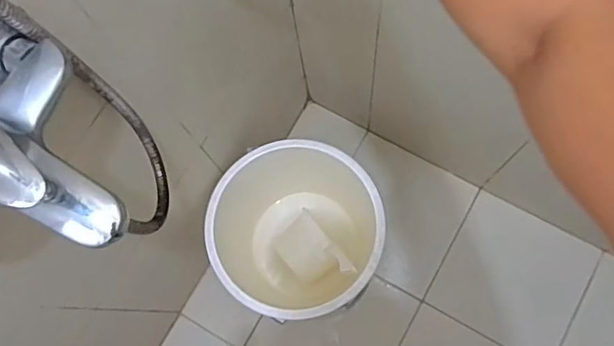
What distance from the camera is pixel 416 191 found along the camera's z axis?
1.300 meters

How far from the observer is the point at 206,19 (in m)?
0.728

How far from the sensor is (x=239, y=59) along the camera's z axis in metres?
0.899

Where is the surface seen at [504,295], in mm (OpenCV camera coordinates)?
(438, 272, 1227)

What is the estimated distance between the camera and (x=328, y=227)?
1.252m

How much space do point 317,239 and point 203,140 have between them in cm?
41.7

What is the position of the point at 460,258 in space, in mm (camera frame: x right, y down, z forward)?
(349, 195, 1260)

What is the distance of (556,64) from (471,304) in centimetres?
106.8

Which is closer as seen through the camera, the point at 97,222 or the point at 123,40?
the point at 97,222

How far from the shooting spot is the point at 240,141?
1.061 meters

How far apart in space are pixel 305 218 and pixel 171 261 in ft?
1.038

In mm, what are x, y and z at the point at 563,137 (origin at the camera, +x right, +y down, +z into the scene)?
(121, -17, 261)

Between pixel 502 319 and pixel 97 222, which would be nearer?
pixel 97 222

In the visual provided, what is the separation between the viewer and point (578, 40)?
0.266 metres

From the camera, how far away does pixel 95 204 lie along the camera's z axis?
1.325ft

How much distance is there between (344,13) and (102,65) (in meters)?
0.624

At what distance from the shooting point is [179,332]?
1264mm

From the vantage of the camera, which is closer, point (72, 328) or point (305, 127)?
point (72, 328)

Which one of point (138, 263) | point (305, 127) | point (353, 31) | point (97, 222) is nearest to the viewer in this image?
point (97, 222)

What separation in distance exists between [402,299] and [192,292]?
489 mm

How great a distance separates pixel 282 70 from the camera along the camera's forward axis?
1085mm

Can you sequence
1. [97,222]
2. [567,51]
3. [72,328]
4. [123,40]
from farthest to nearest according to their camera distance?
1. [72,328]
2. [123,40]
3. [97,222]
4. [567,51]

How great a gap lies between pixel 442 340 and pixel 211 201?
2.001 ft
